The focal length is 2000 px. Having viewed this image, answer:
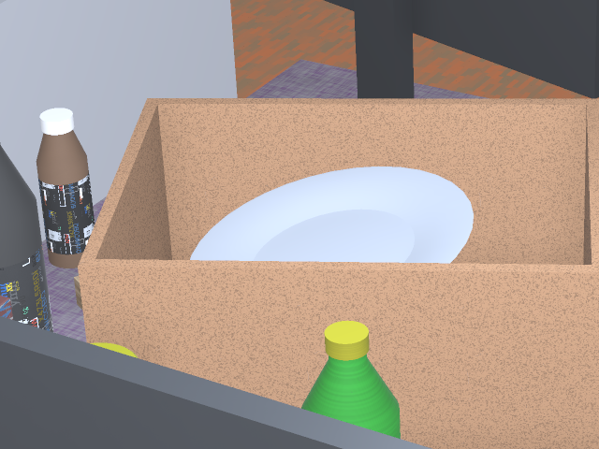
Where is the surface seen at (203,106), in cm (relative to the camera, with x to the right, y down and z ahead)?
(-8.5, -10.5, 176.8)

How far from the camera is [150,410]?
3.358 ft

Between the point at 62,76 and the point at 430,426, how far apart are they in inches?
26.61

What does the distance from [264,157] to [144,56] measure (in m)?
0.42

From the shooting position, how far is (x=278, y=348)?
5.048 ft

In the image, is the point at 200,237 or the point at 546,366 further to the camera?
the point at 200,237

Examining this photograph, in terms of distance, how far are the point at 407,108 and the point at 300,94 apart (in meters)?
0.44

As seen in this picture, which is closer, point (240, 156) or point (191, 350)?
point (191, 350)

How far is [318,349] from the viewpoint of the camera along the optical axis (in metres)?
1.53

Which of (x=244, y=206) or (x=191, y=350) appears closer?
(x=191, y=350)

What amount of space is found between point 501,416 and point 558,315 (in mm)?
102

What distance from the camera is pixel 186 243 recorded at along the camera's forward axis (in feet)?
6.03

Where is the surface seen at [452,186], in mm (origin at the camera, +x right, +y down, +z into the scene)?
(130, -32, 1690)

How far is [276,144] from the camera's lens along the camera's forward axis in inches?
70.02

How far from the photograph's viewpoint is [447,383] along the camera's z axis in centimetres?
153.7

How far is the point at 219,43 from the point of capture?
229.1cm

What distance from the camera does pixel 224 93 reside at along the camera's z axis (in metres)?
2.32
